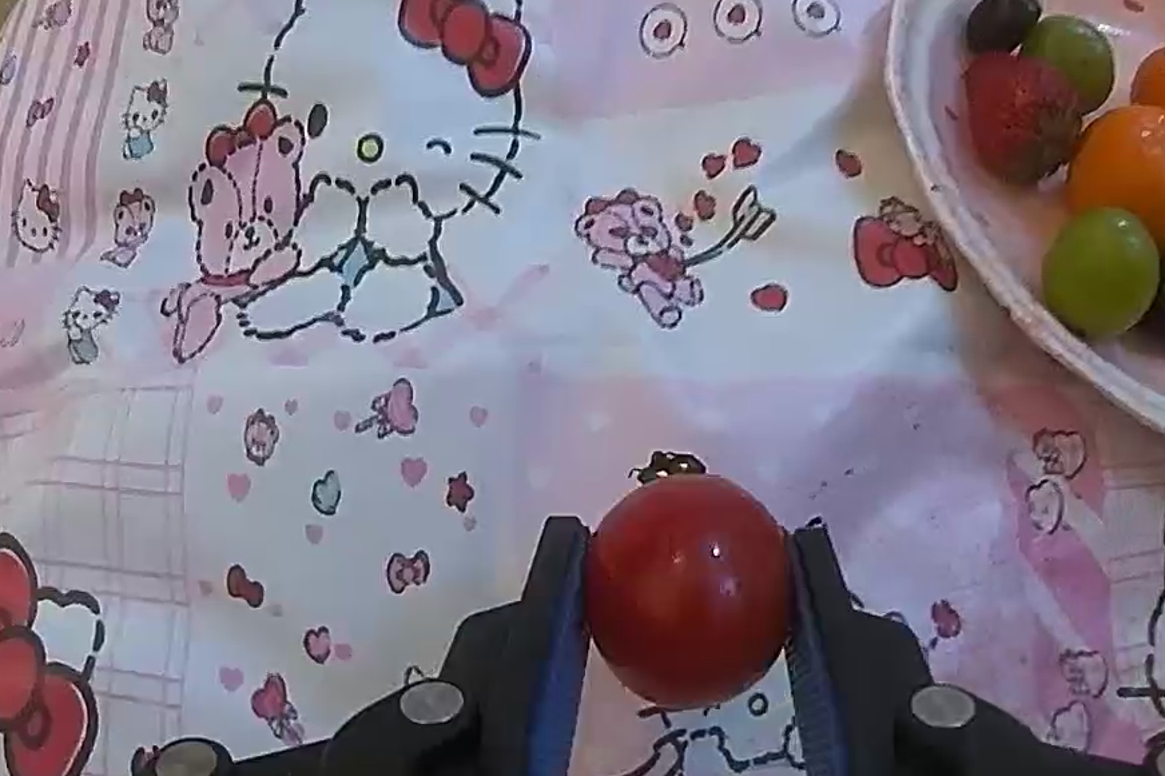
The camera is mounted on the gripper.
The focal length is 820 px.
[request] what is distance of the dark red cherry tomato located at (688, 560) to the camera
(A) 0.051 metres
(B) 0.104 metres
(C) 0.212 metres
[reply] B
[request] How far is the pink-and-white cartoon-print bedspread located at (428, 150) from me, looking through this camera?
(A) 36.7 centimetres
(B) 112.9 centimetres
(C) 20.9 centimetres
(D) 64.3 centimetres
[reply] C
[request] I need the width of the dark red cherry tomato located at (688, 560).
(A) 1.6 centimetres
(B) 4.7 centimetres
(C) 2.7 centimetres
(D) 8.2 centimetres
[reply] C
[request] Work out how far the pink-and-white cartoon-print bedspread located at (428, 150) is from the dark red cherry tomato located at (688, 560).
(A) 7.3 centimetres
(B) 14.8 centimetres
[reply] B
